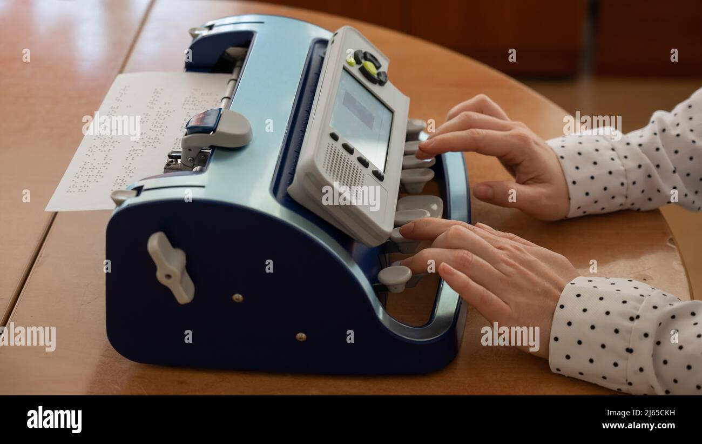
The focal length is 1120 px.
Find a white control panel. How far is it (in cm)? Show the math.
Pixel: (353, 142)
Edges: (353, 237), (355, 30)
Size in pixels = √((355 − 353)² + (237 − 30)²) = 207 px
Real size ≈ 18.5 cm
Distance from the camera = focal length × real size ÷ size in pixels = 1120 × 18.5 ÷ 207 = 100.1 cm
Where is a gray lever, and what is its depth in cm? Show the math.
Pixel: (170, 267)
Edges: (153, 234), (189, 301)
Size in pixels = √((189 − 153)² + (301 − 234)²) = 76 px
Real size ≈ 6.2 cm
Distance from the camera = focal length × real size ÷ size in pixels = 1120 × 6.2 ÷ 76 = 91.4 cm
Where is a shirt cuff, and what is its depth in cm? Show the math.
Pixel: (597, 331)
Edges: (594, 382), (599, 278)
Size in pixels = √((599 − 594)² + (382 − 278)²) = 104 px
Real size ≈ 9.1 cm
Distance from the camera = focal length × real size ÷ size in pixels = 1120 × 9.1 ÷ 104 = 98.0 cm
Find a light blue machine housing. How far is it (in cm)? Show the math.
Pixel: (262, 234)
Edges: (203, 27), (310, 372)
Size in pixels = √((310 − 203)² + (372 − 27)²) = 361 px
Real size ≈ 30.7 cm
Distance from the camera = focal length × real size ÷ size in pixels = 1120 × 30.7 ÷ 361 = 95.2 cm
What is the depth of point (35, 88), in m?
1.38
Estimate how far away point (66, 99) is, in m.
1.36
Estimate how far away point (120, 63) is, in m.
1.44
